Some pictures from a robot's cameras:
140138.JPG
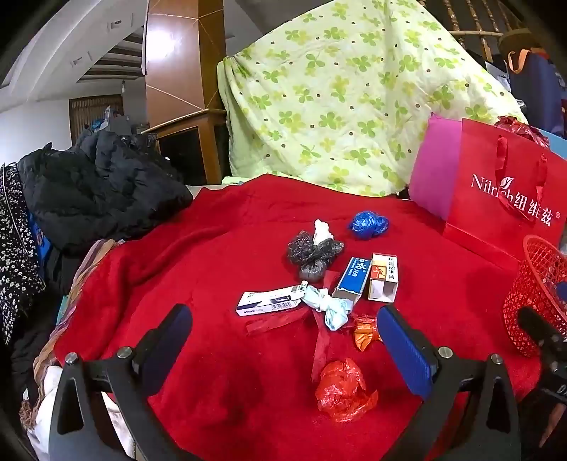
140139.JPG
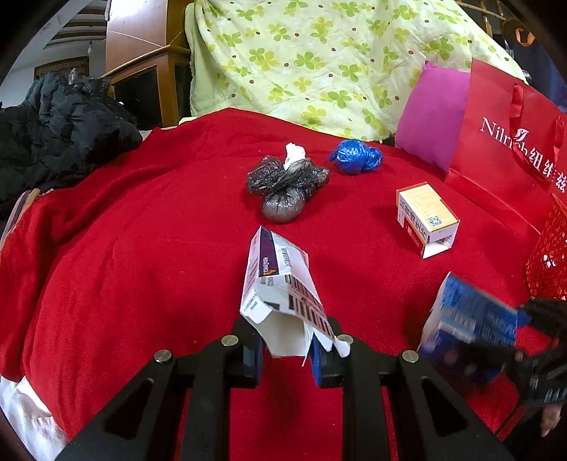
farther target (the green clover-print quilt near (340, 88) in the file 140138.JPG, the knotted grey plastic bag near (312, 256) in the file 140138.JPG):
The green clover-print quilt.
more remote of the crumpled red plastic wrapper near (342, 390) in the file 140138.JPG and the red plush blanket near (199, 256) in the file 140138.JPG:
The red plush blanket.
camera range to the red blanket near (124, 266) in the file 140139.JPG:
0.21 m.
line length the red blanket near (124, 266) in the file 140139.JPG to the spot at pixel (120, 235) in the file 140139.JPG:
0.08 m.
